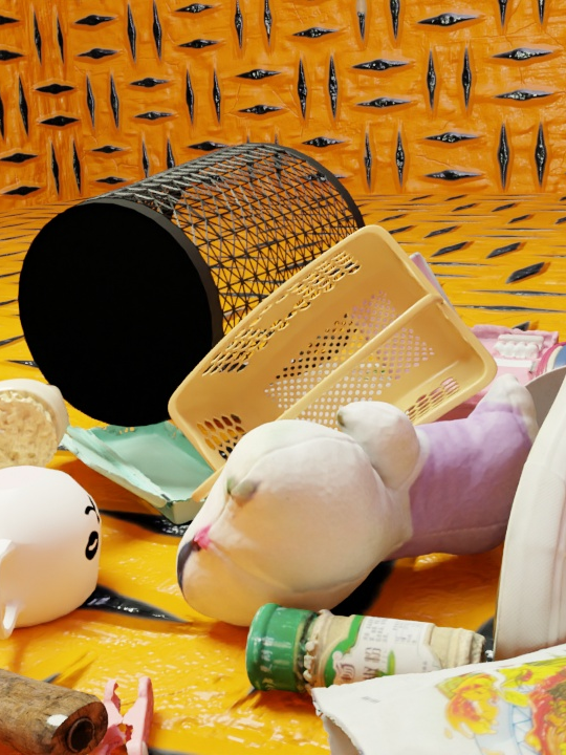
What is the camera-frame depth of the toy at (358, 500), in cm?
53.2
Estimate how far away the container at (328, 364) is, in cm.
60.8
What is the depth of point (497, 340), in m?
0.755
